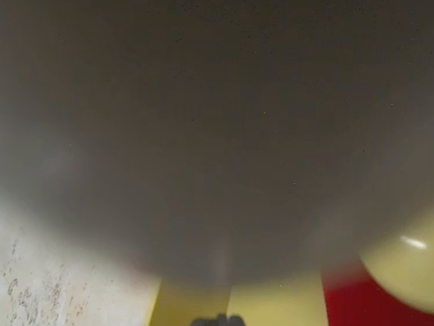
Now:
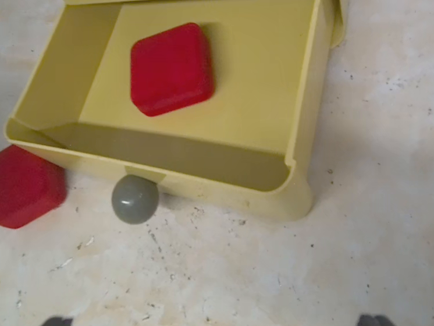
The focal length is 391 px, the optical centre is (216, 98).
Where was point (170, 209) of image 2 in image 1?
out of view
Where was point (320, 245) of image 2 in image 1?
out of view
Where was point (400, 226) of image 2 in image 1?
out of view
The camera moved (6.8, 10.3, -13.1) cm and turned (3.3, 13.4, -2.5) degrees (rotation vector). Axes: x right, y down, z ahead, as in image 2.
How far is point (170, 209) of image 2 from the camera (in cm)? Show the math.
Same point in image 1: out of view, so can't triangulate
Depth ≈ 26.1 cm
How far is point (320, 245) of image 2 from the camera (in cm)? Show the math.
Same point in image 1: out of view, so can't triangulate
Depth ≈ 21.9 cm
